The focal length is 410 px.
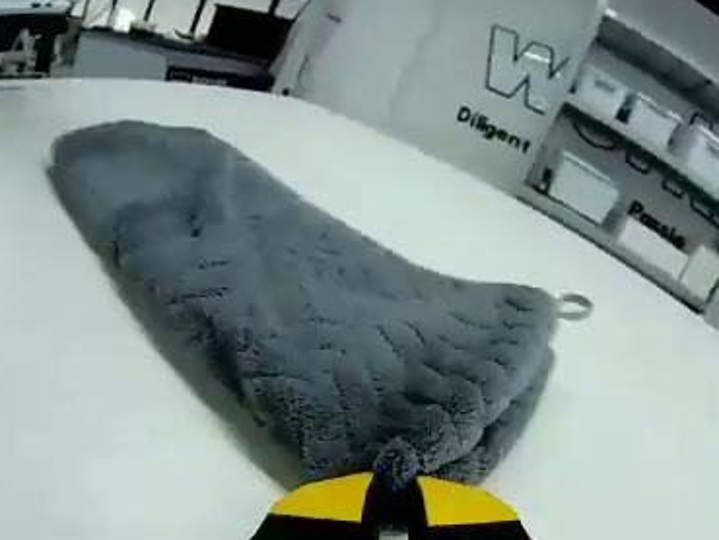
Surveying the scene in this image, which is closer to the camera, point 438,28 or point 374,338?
point 374,338

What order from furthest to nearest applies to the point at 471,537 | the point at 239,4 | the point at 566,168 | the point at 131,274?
the point at 239,4
the point at 566,168
the point at 131,274
the point at 471,537

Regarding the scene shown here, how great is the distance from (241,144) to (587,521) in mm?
502

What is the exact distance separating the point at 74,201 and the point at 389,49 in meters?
2.77

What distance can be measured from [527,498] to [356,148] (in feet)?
2.23

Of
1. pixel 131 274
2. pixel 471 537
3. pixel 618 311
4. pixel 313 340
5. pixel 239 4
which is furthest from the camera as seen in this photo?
pixel 239 4

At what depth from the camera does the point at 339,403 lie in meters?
0.14

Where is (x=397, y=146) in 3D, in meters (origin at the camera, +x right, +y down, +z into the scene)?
(0.091, -0.304, 0.978)

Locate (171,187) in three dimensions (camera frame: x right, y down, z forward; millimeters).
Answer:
(-116, -52, 232)

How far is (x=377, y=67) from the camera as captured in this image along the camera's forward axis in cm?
259.7

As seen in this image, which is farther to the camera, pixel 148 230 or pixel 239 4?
pixel 239 4

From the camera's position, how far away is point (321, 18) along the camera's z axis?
235.4cm

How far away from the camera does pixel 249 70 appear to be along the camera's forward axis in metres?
2.43

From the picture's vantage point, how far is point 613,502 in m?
0.16

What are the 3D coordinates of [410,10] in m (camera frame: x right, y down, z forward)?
(0.325, -1.785, 2.402)

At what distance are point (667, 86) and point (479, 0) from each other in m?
1.38

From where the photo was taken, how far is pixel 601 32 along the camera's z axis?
1810mm

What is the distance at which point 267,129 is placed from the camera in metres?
0.63

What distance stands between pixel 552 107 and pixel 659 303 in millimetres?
1435

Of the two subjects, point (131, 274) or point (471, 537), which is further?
point (131, 274)

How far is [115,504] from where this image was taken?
0.303 feet

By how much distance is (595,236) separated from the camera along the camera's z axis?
6.348 feet

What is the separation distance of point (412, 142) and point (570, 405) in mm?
2682
